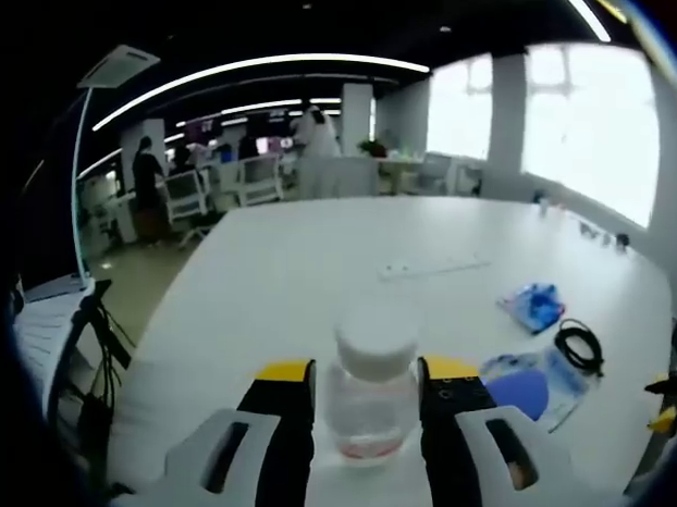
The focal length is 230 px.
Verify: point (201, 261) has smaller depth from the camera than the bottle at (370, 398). no
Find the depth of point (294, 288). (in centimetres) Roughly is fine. around 40 cm
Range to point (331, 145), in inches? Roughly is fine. around 92 in
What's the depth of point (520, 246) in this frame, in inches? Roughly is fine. around 21 in
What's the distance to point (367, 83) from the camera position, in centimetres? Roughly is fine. around 454 cm
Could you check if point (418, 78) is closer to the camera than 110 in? no
